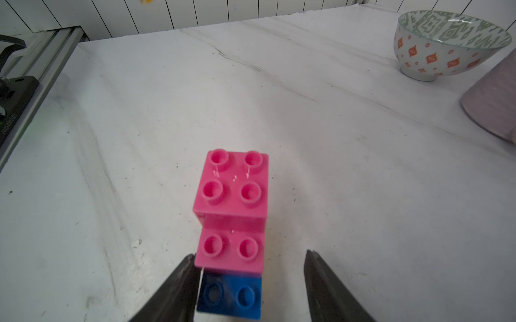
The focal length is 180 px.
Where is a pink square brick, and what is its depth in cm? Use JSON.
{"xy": [230, 205], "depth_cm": 7.7}
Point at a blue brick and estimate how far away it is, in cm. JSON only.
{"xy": [230, 294], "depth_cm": 7.9}
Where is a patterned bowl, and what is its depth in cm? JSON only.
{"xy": [443, 43], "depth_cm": 21.0}
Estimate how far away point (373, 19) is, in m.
0.410
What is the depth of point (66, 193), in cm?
16.6
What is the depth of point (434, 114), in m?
0.223
